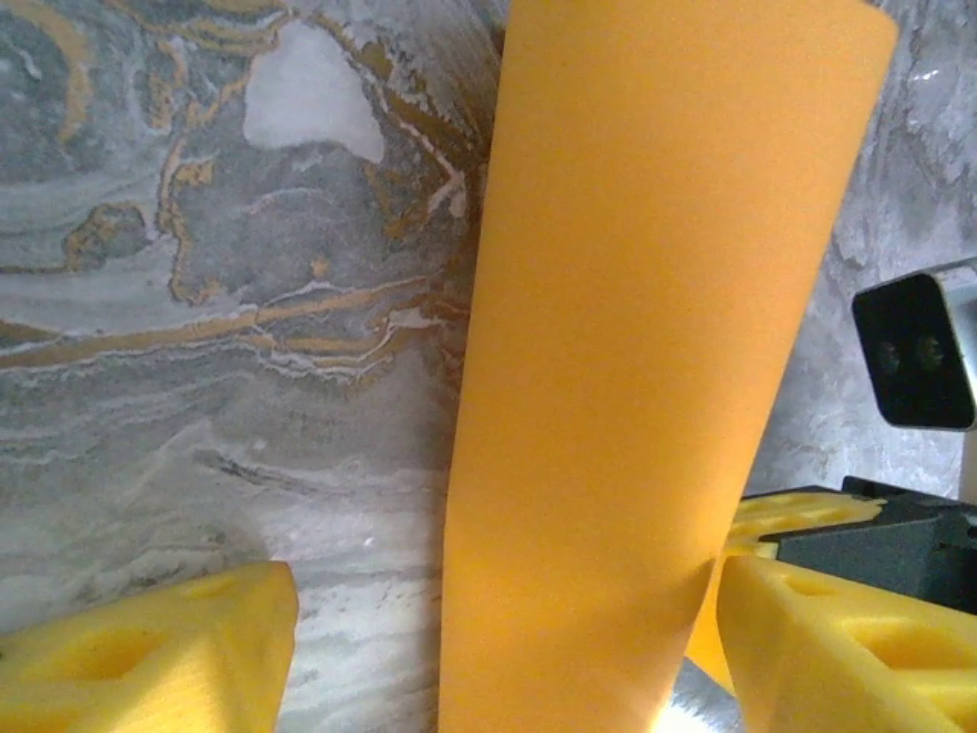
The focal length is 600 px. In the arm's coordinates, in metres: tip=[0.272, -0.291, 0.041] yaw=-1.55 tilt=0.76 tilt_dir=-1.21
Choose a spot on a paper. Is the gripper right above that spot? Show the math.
Paper: at (641, 368)
Spot straight below the gripper: (481, 577)
Offset right in the picture: about 0.008 m
Offset up in the picture: about 0.037 m
Picture right, in the arm's axes = (cos(yaw), sin(yaw)) = (cos(-1.55), sin(-1.55)) = (0.021, -1.000)
Picture up, in the arm's axes = (-sin(yaw), cos(yaw)) = (1.000, 0.021)
Move = offset right * picture right + offset up * picture up = 0.008 * (0.021, -1.000) + 0.037 * (1.000, 0.021) = (0.037, -0.007) m
Goal = tip + move = (0.272, -0.291) + (0.037, -0.007) = (0.309, -0.298) m
Distance to move = sqrt(0.037^2 + (-0.007)^2) = 0.038 m
Lined up (within 0.02 m)? 0.038 >= 0.02, so no
